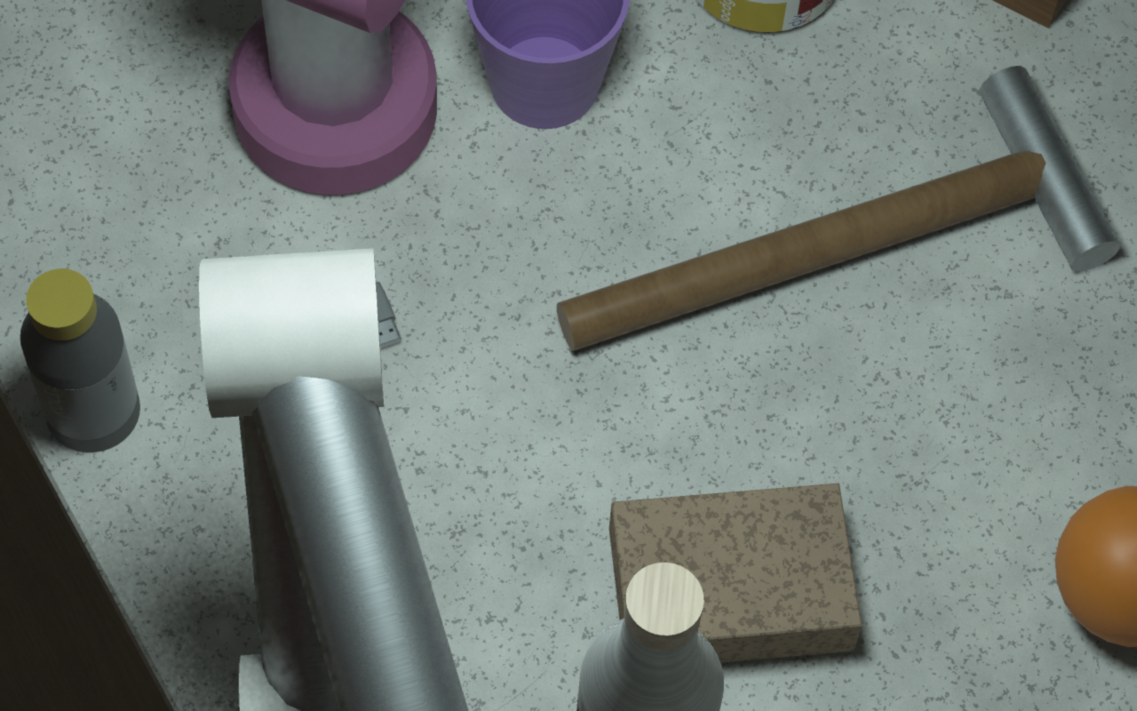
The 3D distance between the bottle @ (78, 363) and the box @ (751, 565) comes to 0.32 meters.
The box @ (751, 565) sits 1.28 meters from the camera.
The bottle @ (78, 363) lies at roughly 1.26 meters from the camera.
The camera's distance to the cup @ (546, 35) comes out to 1.44 meters.
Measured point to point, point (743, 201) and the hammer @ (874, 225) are 0.07 meters apart.
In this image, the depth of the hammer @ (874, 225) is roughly 1.37 meters.
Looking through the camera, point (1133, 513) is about 1.26 meters away.
